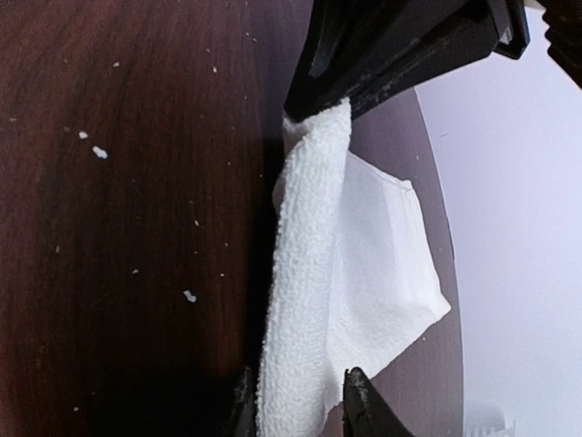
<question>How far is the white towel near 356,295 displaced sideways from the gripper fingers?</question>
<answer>For the white towel near 356,295: 3.0 cm to the right.</answer>
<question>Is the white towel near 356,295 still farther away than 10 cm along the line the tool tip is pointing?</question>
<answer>No</answer>
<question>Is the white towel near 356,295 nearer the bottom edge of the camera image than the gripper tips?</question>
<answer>No.</answer>
